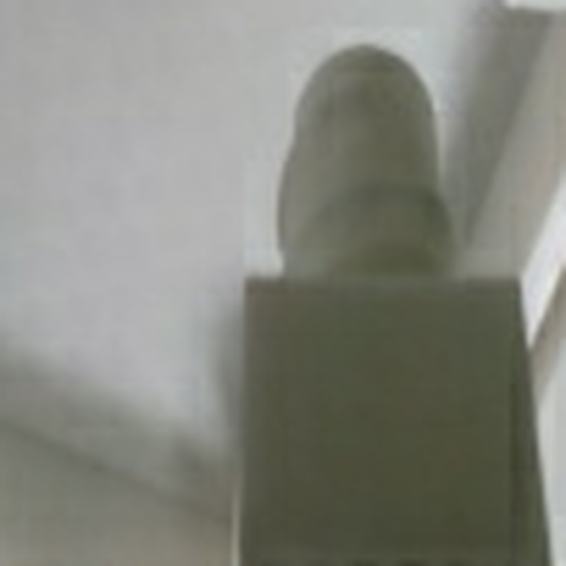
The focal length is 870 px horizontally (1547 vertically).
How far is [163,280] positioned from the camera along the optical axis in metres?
0.20

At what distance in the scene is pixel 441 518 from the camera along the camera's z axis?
80 millimetres

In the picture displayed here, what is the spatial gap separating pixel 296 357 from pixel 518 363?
22 millimetres

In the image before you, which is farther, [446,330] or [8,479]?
[8,479]

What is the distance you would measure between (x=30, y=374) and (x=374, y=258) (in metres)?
0.14

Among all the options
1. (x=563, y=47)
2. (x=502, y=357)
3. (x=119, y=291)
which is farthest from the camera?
(x=119, y=291)

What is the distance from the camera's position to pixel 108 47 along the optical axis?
178mm

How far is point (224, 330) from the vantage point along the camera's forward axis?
0.673 ft

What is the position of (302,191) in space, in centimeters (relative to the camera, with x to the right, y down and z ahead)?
(0.2, -0.6, 9.9)

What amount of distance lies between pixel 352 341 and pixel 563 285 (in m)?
0.10

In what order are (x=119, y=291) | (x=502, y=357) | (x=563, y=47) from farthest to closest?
(x=119, y=291) → (x=563, y=47) → (x=502, y=357)

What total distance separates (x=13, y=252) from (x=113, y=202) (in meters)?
0.02

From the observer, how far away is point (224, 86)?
0.18 metres

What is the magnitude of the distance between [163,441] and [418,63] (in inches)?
3.35

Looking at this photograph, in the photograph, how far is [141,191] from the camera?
19.0cm

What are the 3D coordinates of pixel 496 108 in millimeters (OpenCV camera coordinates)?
(44, -20, 177)

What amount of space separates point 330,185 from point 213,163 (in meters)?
0.09

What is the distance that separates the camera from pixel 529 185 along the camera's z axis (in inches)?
6.59

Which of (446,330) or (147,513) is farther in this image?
(147,513)

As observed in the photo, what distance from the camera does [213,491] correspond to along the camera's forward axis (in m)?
0.22

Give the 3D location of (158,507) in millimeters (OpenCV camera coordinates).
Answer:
(-31, 31, 220)

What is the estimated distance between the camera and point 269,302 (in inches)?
3.41

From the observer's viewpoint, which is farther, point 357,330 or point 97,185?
point 97,185
